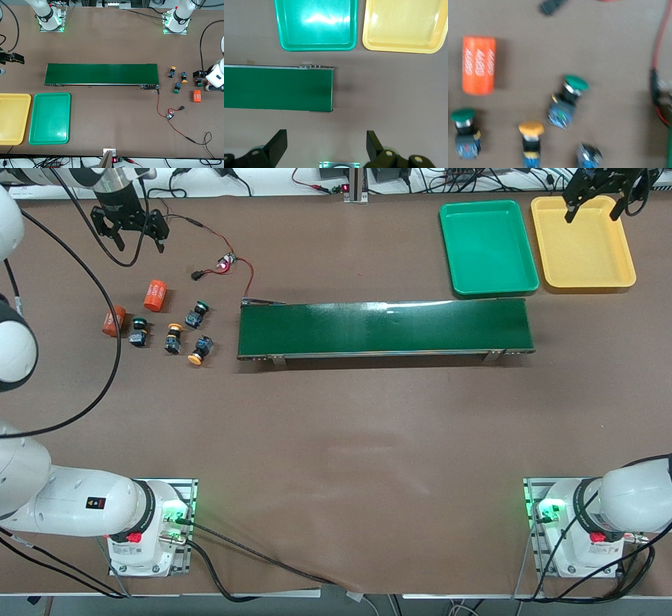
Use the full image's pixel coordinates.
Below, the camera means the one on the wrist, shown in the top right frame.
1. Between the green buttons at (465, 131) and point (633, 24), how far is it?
Just about 30.4 cm.
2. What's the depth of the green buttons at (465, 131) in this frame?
Depth: 39.4 cm.
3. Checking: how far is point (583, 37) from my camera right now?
It's roughly 39.0 cm from the lens.
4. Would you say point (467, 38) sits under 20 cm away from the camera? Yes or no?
no
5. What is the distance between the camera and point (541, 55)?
Close to 39.6 cm.
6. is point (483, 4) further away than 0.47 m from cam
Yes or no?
no
